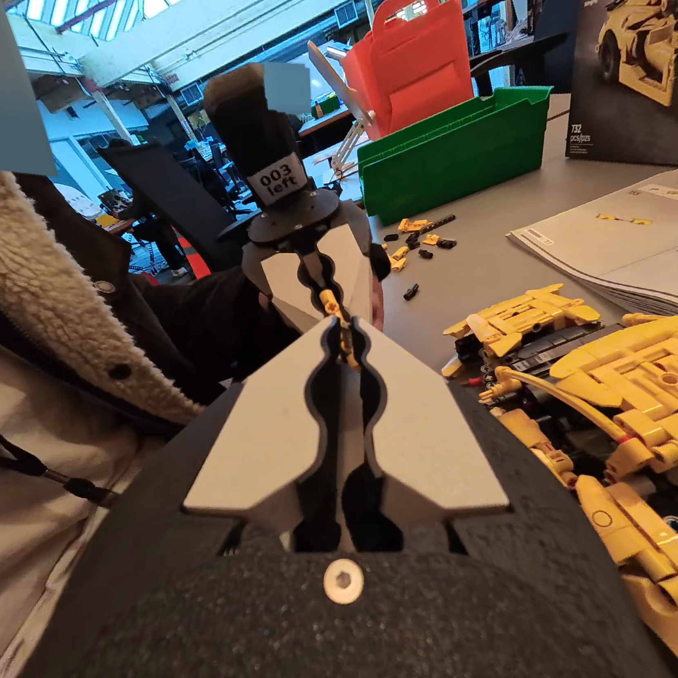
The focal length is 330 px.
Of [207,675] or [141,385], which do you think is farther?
[141,385]

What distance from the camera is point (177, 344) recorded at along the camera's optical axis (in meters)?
0.36

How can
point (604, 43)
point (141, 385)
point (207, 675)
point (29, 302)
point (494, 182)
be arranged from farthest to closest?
point (494, 182) > point (604, 43) > point (141, 385) > point (29, 302) > point (207, 675)

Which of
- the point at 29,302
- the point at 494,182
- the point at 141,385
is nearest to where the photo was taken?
the point at 29,302

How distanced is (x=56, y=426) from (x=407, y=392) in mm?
280

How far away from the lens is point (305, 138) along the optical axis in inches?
123.29

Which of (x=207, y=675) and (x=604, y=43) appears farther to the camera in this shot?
(x=604, y=43)

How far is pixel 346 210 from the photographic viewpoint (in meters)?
0.24

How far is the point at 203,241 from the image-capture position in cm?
111.7

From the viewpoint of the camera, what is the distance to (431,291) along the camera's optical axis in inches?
14.70

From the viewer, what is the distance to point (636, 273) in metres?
0.26

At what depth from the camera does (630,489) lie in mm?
123

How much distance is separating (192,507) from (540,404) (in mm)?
178

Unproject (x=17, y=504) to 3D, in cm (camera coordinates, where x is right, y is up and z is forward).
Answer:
(-20.6, -10.6, 21.4)

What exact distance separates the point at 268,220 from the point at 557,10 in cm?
147.5

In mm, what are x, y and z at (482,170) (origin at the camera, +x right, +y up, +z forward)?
(230, 265, 526)

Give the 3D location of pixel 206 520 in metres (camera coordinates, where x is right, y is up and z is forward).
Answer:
(-0.025, -0.034, 0.061)

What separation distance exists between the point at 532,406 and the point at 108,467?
32.8 cm

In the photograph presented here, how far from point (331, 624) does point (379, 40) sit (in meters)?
1.14

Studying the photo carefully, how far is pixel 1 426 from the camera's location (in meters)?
0.21

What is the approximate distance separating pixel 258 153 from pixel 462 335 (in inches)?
7.65

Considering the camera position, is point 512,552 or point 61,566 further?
point 61,566

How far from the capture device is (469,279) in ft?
1.19
